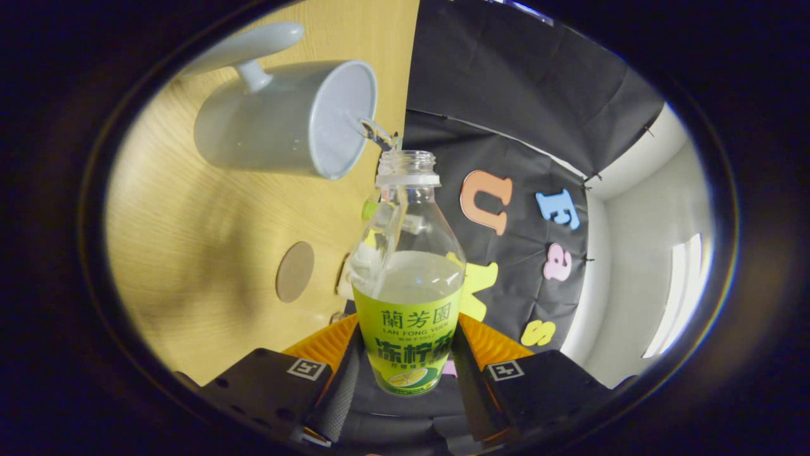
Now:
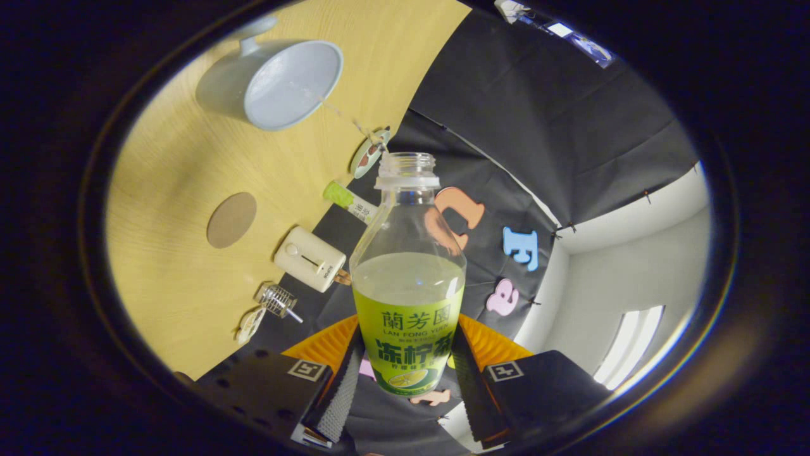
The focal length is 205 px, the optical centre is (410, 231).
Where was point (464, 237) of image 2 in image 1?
[503, 214]
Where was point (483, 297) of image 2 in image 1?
[539, 268]
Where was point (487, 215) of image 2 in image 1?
[516, 187]
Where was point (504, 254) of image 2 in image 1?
[544, 220]
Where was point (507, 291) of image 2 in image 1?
[559, 255]
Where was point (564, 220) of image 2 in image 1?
[587, 170]
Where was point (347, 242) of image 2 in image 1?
hidden
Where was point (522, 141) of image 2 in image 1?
[519, 107]
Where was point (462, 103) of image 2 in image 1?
[446, 88]
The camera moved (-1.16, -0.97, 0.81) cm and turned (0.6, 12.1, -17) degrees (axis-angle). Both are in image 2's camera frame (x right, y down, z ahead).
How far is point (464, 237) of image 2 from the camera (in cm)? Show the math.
Same point in image 1: (503, 214)
Lens distortion: small
Corrected for the turn = (503, 214) rotated by (-0.6, -12.1, 17) degrees = (456, 237)
Shift in x = 456 − 464 = -8 px, too small to triangulate
Depth ≈ 103.6 cm
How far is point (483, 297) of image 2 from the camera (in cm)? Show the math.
Same point in image 1: (539, 268)
Lens distortion: too large to triangulate
Depth ≈ 106.8 cm
